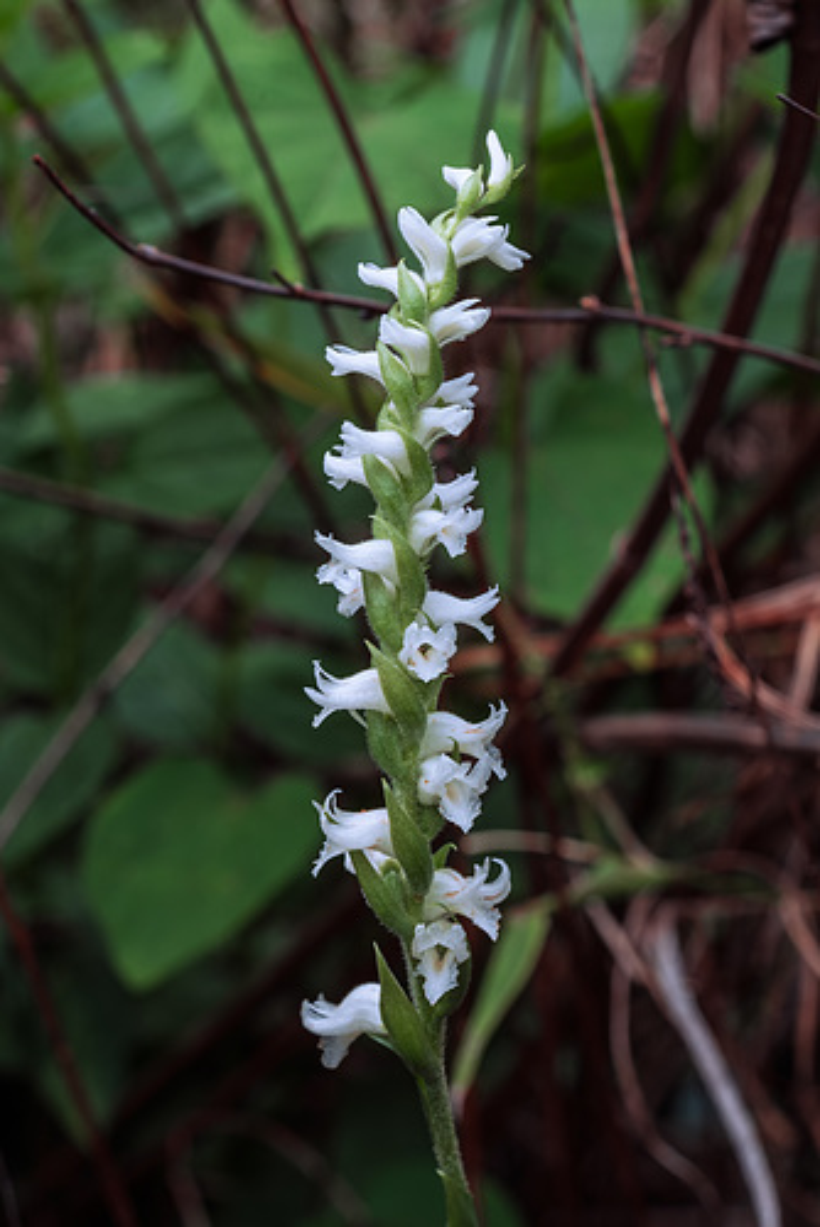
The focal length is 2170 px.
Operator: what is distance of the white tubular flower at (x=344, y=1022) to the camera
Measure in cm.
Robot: Roughly 26.9 centimeters from the viewpoint.
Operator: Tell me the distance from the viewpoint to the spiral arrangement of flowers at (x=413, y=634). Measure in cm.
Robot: It's 25.4 centimeters away.
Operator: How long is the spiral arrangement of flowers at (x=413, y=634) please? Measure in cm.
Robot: It's about 11.3 centimeters long.
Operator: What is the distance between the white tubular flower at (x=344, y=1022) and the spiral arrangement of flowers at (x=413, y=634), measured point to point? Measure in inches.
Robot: Estimated: 2.0 inches.
